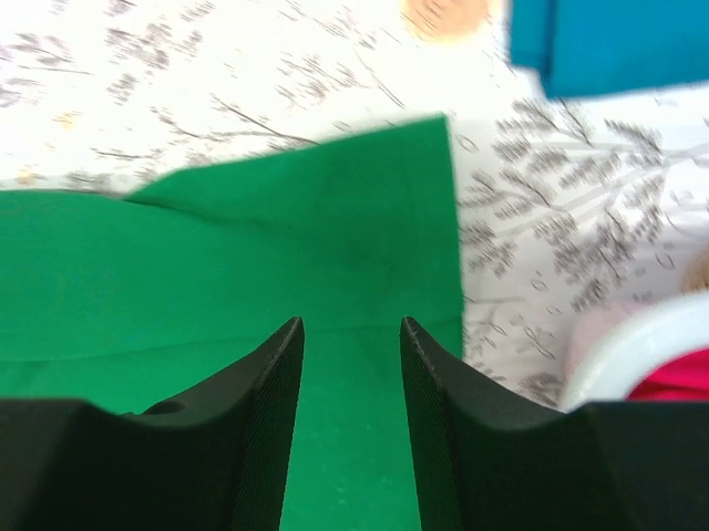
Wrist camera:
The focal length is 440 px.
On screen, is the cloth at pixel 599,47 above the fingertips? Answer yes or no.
yes
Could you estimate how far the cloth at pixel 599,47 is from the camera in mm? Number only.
159
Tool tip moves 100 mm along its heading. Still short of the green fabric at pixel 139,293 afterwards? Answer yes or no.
no
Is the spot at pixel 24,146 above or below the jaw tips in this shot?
above
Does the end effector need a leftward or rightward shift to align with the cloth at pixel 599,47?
right
